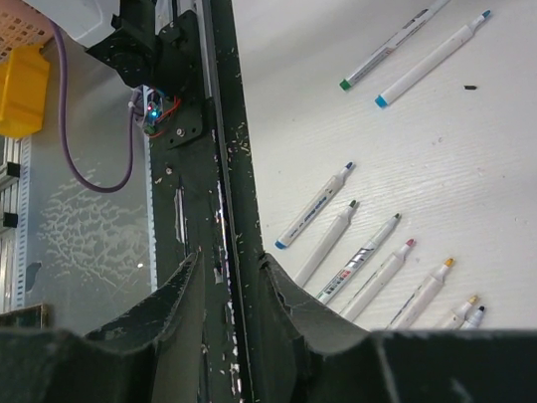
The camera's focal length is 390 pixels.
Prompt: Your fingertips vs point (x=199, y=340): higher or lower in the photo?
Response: The fingertips are higher in the photo.

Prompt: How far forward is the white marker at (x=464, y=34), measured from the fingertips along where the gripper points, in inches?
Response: The white marker at (x=464, y=34): 9.6 inches.

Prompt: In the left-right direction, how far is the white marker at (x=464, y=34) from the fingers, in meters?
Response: I'd say 0.199 meters to the right.

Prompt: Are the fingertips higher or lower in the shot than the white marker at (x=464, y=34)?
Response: In the shot, the fingertips appear lower than the white marker at (x=464, y=34).

